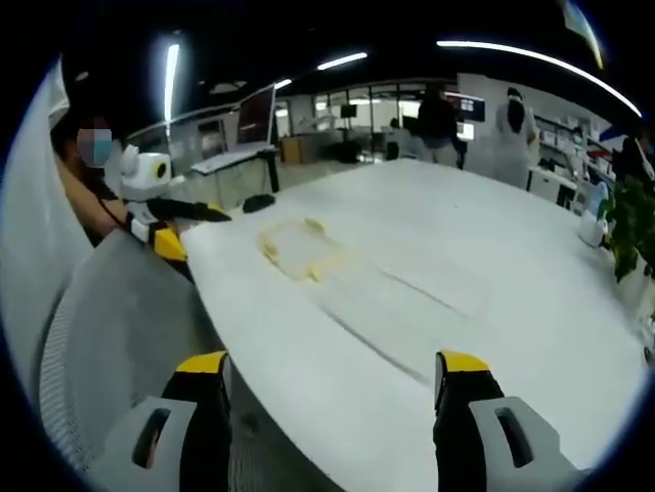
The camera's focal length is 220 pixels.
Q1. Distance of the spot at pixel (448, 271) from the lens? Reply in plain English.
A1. About 30.2 cm.

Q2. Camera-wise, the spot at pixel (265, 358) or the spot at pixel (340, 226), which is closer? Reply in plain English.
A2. That's the spot at pixel (265, 358).

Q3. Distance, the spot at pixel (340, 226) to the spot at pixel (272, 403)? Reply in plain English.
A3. Close to 35.6 cm.

